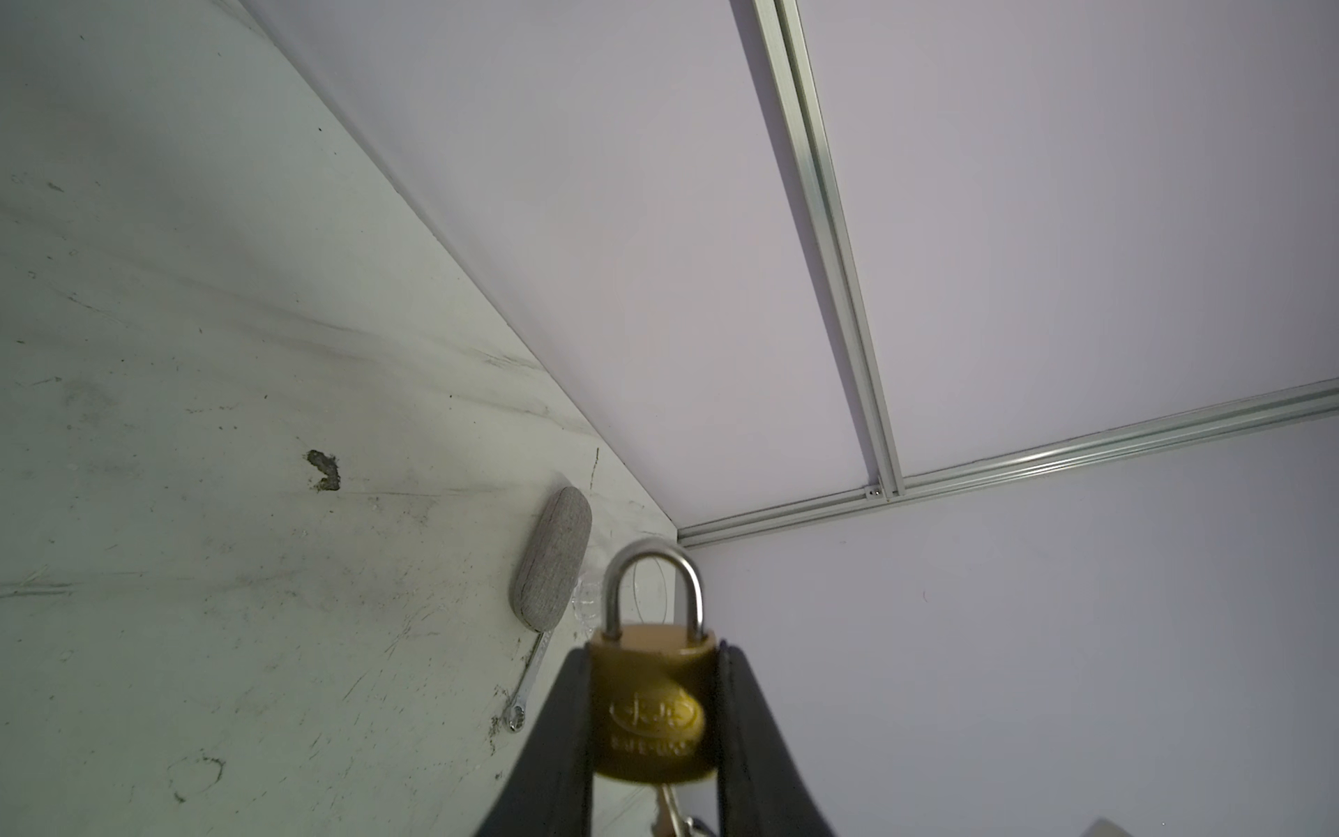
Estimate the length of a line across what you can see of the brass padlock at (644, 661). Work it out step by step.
True size ≈ 2.2 cm
Edge pixels: (591, 661), (715, 661)
Apparent size = 715 − 591 = 124 px
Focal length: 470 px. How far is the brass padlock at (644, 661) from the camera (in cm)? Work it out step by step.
Distance from the camera = focal length × true size / apparent size = 470 × 2.2 / 124 = 8.3 cm
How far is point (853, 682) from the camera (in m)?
0.679
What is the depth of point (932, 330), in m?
0.576
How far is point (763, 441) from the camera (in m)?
0.745
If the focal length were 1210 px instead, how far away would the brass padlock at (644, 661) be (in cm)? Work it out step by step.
Distance from the camera = focal length × true size / apparent size = 1210 × 2.2 / 124 = 21.5 cm
